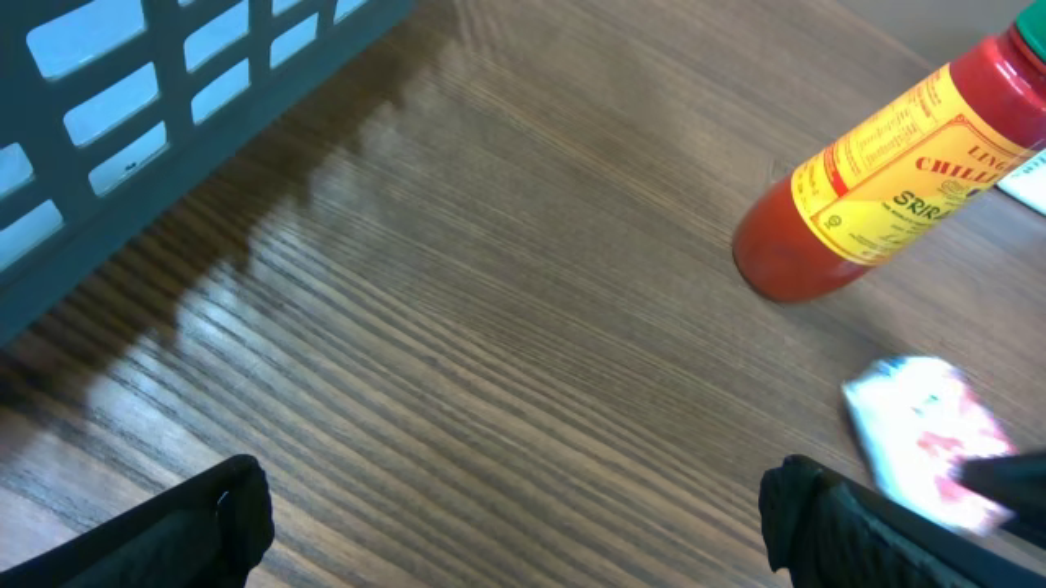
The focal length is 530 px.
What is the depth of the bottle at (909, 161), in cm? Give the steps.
Actual span ≈ 5.0 cm
Opposite edges: (876, 113), (946, 214)
Apparent span = sqrt((946 - 876)^2 + (214 - 113)^2) = 123 px
Distance = focal length * actual span / apparent span = 530 * 5.0 / 123 = 21.5 cm
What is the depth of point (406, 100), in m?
0.27
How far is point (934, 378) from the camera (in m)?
0.25
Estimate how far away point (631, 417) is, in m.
0.22
